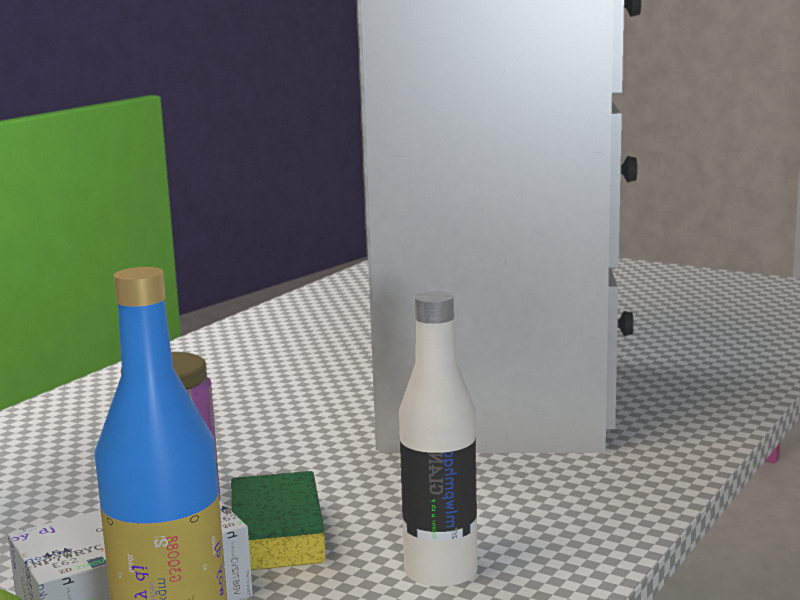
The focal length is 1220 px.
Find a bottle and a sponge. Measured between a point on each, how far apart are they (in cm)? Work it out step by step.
Bottle: pixel (438, 454), depth: about 93.8 cm
Sponge: pixel (280, 518), depth: about 101.9 cm
Gap in the image plane: about 14.4 cm
Depth gap = 101.9 - 93.8 = 8.1 cm
Total distance = sqrt(gap in the image plane^2 + depth gap^2) = sqrt(14.4^2 + 8.1^2) = 16.5 cm
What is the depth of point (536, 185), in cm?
113.9
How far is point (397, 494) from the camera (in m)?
1.134
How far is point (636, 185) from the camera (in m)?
4.578
